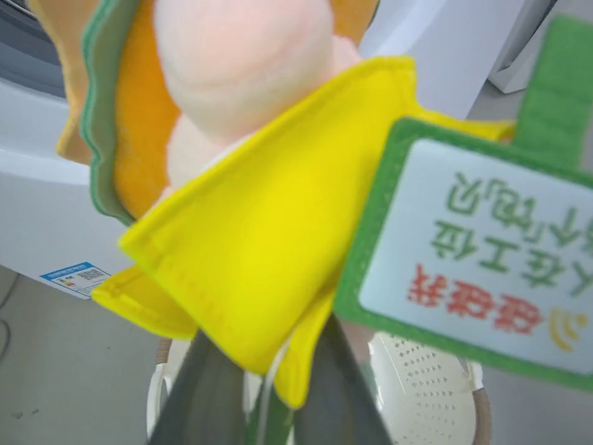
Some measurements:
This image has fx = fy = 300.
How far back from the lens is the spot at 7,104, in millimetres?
216 millimetres
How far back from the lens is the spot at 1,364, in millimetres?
461 millimetres
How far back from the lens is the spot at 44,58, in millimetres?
201 millimetres
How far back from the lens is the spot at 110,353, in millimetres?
462 millimetres
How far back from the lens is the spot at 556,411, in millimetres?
400 millimetres
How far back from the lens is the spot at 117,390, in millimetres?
436 millimetres
